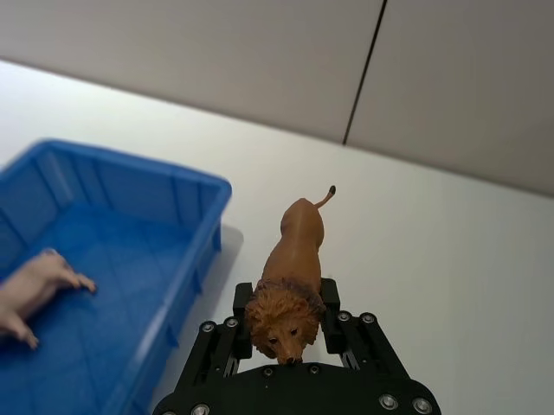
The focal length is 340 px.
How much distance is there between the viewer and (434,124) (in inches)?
16.13

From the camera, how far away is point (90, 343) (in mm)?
249

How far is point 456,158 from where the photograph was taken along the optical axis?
0.431 meters

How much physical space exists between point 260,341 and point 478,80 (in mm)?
370

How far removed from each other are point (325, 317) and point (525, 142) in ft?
1.257

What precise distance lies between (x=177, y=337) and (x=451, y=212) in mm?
320

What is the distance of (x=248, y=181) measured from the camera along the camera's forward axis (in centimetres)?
39.2

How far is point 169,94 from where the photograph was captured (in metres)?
0.492

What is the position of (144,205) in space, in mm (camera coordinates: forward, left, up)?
(318, 123, 2)

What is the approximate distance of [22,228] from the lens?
0.288m

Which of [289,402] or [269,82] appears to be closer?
[289,402]

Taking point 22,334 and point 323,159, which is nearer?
point 22,334

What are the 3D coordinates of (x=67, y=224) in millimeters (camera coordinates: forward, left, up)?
(320, 197, -16)

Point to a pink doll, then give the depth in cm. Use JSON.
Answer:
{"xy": [34, 290], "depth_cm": 24.7}

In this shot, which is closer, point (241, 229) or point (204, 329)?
point (204, 329)

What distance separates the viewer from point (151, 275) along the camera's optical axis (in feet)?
0.962

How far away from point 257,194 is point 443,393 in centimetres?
24.8

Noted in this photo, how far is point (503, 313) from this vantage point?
0.995 feet
